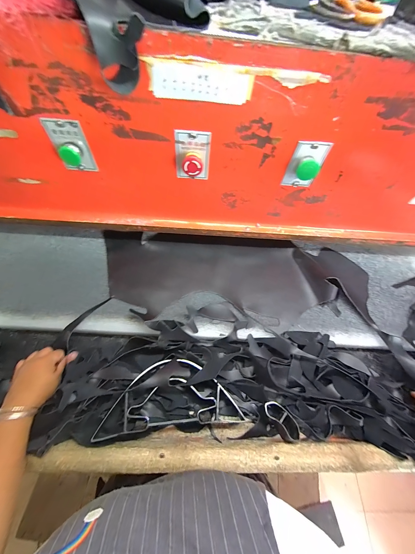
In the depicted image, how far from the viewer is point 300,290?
21.47 inches

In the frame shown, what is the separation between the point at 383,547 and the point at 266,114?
1842 mm

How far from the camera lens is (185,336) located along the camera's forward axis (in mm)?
483

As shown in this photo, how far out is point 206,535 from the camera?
0.184 metres

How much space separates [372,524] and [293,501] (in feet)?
1.540

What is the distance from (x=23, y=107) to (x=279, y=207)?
0.491 metres

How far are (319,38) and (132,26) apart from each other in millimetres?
229

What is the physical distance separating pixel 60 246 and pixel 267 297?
0.547 meters

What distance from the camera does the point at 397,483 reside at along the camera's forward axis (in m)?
1.066

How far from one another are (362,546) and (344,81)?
185.8 cm

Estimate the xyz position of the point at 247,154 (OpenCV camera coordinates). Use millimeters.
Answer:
(73, -222, 392)

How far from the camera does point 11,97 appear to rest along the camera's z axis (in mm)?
314

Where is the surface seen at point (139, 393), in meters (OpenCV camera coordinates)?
(-0.135, 0.233, 0.430)

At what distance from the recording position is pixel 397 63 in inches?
11.01

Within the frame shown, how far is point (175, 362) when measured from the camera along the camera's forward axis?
43.8cm

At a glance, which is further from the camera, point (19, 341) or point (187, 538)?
point (19, 341)

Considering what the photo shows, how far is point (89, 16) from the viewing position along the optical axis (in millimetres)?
244

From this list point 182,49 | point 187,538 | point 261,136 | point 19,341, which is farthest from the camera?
point 19,341

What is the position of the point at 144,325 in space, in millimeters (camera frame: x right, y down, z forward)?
(-141, 108, 481)

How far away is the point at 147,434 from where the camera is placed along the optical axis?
40.4 cm

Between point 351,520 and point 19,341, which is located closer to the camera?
point 19,341

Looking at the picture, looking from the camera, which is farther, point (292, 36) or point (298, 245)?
point (298, 245)

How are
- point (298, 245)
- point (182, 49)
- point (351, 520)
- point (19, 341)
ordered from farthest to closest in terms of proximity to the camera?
point (351, 520) → point (298, 245) → point (19, 341) → point (182, 49)
